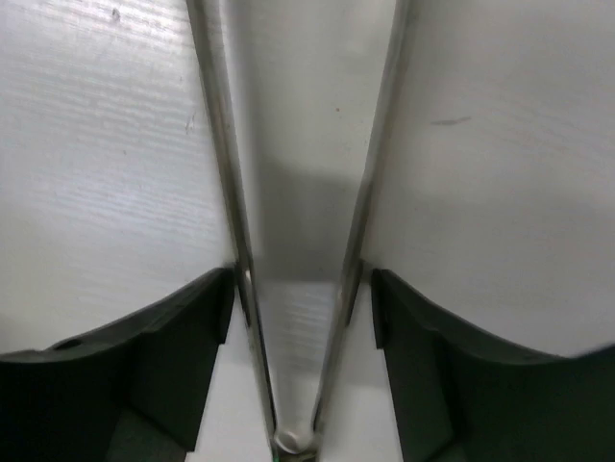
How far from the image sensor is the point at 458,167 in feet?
0.43

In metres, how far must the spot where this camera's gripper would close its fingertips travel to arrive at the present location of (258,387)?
0.07

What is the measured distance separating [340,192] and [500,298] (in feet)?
0.26

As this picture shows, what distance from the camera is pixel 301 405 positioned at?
180mm

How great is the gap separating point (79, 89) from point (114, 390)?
0.10m

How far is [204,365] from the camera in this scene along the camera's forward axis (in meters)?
0.12

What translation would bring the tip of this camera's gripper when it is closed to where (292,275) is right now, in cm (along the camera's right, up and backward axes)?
(-0.3, 0.0, -0.1)

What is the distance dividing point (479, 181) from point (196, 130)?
100 millimetres

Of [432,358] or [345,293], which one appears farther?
[345,293]

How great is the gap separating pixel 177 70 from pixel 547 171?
130 millimetres

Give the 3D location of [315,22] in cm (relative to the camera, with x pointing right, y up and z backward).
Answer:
(0.0, 6.2, -11.3)

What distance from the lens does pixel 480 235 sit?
14.2 cm

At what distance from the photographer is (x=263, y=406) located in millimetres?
181

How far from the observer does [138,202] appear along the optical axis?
0.452ft

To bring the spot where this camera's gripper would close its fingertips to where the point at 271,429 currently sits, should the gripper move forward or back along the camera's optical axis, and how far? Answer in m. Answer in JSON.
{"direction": "forward", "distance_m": 0.039}

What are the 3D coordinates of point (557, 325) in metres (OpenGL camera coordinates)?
(0.103, -0.042, -0.159)

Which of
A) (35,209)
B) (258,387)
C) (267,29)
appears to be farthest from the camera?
(258,387)

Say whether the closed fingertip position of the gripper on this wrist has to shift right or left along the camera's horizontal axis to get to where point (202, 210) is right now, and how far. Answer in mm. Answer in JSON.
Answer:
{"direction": "left", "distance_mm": 36}

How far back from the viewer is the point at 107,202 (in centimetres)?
13.8

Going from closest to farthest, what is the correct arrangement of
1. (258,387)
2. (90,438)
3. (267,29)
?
1. (90,438)
2. (267,29)
3. (258,387)

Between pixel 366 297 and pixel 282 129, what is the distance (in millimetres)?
74

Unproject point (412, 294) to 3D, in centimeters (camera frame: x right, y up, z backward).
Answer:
(2.9, -2.0, -11.4)

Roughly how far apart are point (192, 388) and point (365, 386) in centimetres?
9.1

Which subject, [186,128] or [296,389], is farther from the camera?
[296,389]

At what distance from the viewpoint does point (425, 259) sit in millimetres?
146

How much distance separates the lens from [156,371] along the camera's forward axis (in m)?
0.09
